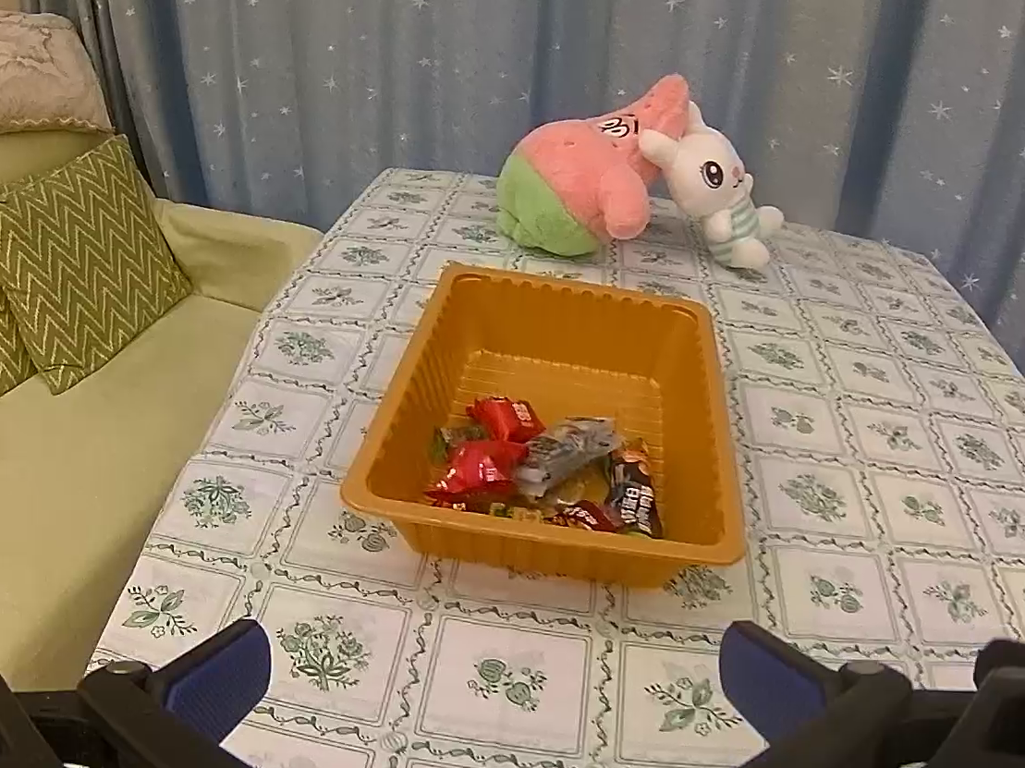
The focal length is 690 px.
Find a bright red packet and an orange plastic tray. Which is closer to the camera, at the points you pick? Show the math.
Bright red packet: pixel (506, 419), depth ≈ 44.9 cm
Orange plastic tray: pixel (568, 347), depth ≈ 54.8 cm
Depths: 44.9 < 54.8
Closer: bright red packet
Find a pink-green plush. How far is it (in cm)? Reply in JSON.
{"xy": [573, 185], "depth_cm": 62.8}
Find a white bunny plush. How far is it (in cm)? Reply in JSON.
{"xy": [701, 168], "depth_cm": 64.1}
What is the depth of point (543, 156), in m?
0.64
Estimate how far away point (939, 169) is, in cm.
78.2
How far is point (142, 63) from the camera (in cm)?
107.4
